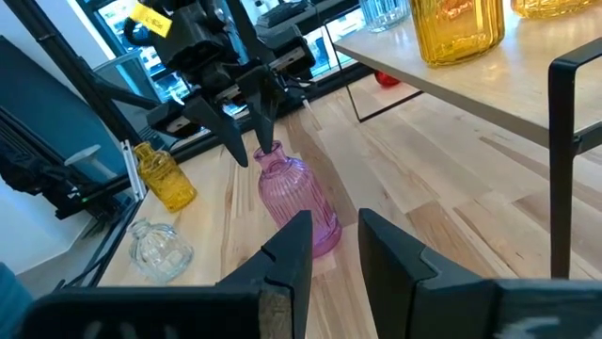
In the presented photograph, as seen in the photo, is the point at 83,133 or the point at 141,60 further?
the point at 83,133

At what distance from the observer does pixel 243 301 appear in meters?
0.035

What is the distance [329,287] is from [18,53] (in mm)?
3701

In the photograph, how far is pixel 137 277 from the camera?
436 mm

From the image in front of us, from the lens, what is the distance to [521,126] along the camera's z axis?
0.156m

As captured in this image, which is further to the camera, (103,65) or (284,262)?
(103,65)

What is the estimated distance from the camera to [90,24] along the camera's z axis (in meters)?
2.996

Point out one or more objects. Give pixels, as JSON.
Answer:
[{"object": "glossy amber glass vase", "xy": [459, 26]}]

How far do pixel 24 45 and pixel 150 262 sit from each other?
11.578 ft

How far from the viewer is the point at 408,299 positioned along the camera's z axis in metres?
0.064

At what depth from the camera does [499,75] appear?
194 mm

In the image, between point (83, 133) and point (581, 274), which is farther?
point (83, 133)

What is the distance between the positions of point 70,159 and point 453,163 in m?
2.011

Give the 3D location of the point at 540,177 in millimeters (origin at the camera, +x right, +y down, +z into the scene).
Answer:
(231, 7, 300)

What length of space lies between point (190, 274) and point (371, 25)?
417 mm

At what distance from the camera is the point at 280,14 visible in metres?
1.093

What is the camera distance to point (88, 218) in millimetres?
3034

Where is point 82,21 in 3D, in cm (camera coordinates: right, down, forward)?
(-218.7, -144.6, 293.1)
